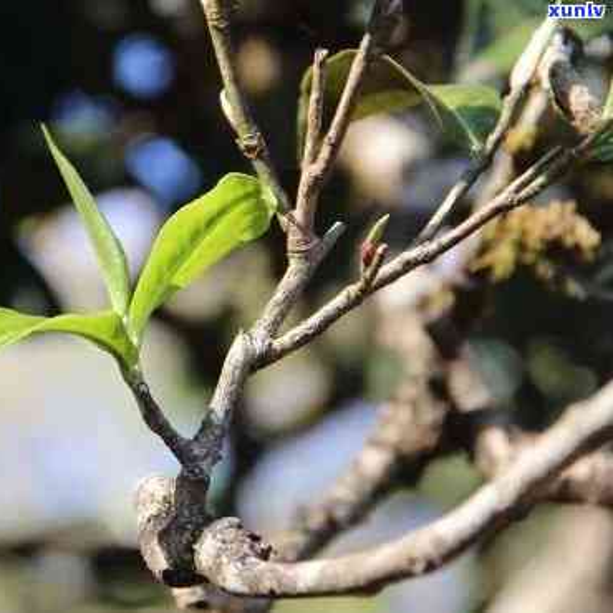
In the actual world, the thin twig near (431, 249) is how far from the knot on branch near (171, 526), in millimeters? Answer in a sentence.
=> The knot on branch near (171, 526) lies at a distance from the thin twig near (431, 249) of about 67mm.
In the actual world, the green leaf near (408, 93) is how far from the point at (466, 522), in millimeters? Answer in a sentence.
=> The point at (466, 522) lies at a distance from the green leaf near (408, 93) of about 160mm.
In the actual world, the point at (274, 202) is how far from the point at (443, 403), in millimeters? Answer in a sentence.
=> The point at (443, 403) lies at a distance from the point at (274, 202) of about 201mm.
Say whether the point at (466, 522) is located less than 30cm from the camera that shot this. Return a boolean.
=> false
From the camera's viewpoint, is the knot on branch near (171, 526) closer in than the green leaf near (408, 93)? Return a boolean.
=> true
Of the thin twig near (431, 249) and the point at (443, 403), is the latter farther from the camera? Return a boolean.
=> true
